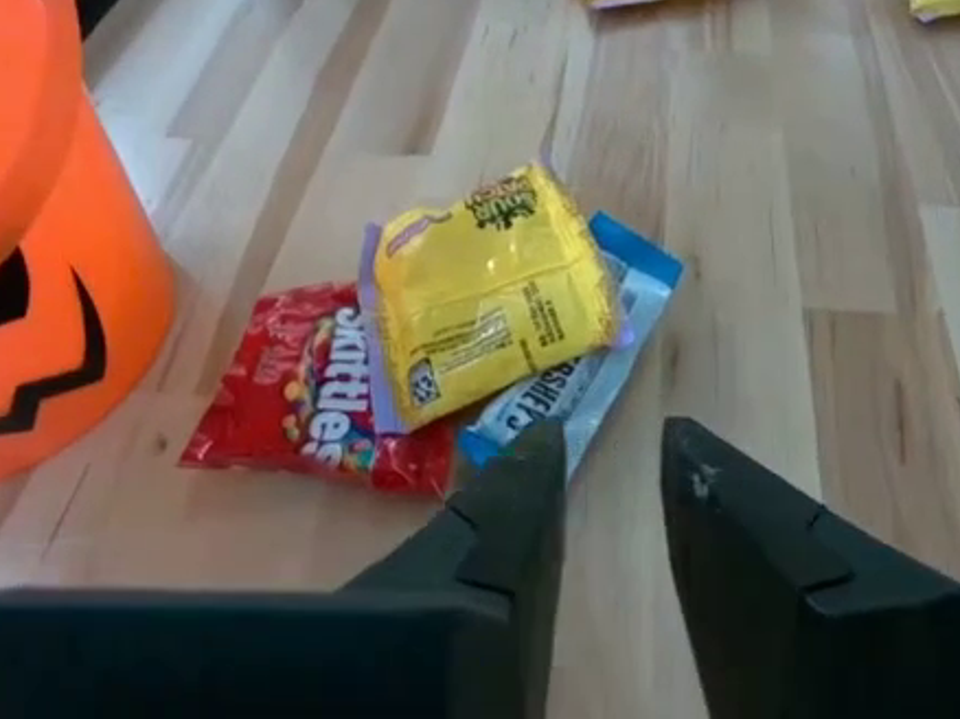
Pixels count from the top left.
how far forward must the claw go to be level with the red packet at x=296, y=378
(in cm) 9.0 cm.
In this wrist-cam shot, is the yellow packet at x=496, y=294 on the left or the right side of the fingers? Left.
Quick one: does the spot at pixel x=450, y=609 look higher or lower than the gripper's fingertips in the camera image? Lower.
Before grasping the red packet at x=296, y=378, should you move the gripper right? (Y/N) N.
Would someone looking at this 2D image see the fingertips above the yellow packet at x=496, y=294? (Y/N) N.
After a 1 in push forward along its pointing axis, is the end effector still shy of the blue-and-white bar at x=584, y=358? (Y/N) Y.
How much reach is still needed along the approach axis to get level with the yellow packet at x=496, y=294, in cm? 9.8 cm.
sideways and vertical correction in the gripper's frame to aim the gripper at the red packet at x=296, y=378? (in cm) 8.4 cm to the left / 2.7 cm down.
